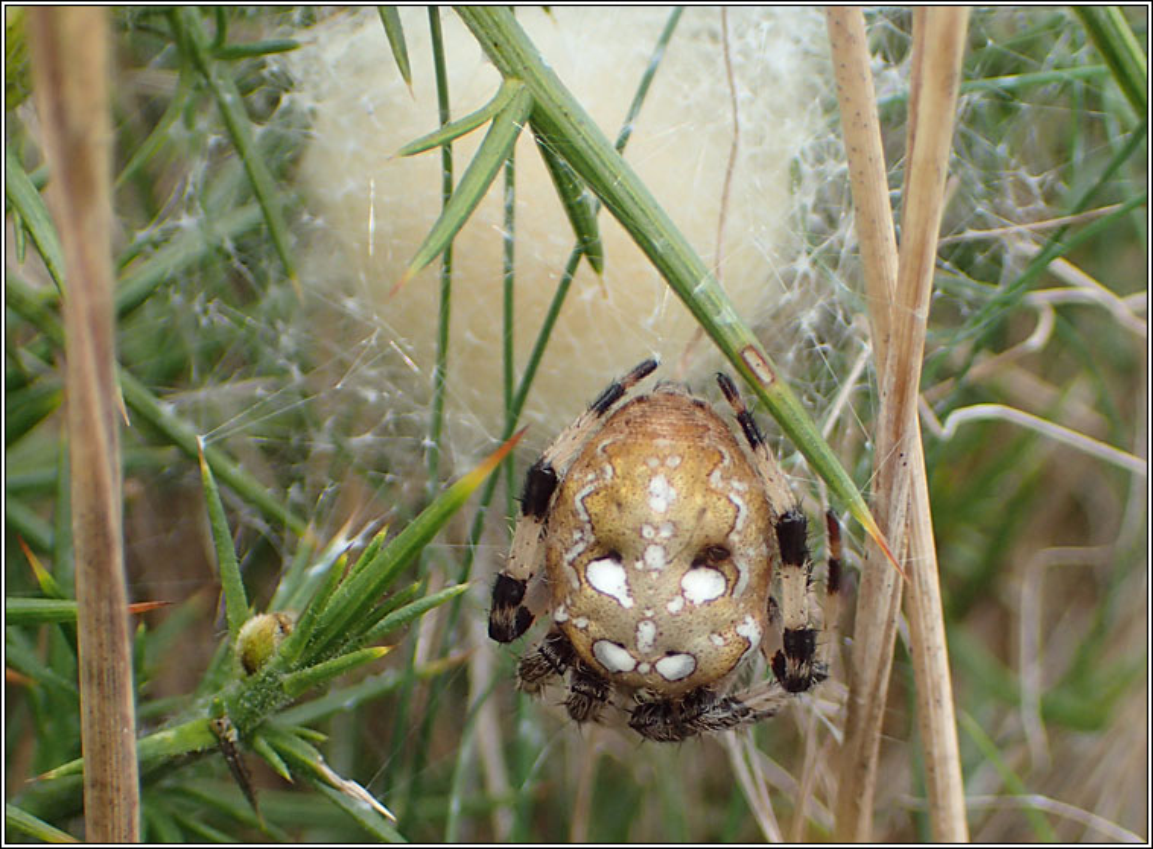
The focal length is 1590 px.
> What depth does the camera see the spider at (x=662, y=566) at in millimetres? A rough figure will do. Write numbers in words.
sixty-four millimetres
> Which of the two, the surface at (x=864, y=683) or the surface at (x=1013, y=187), is further from the camera?
the surface at (x=1013, y=187)
> What depth would a depth sensor at the camera report for the surface at (x=688, y=212) in millimetres? A rough figure will do. Write numbers in words.
seventy-five millimetres
> How far does the camera sit from the surface at (x=174, y=190) in millimetres? A rough figure will do. Write numbers in words.
eighty-seven millimetres
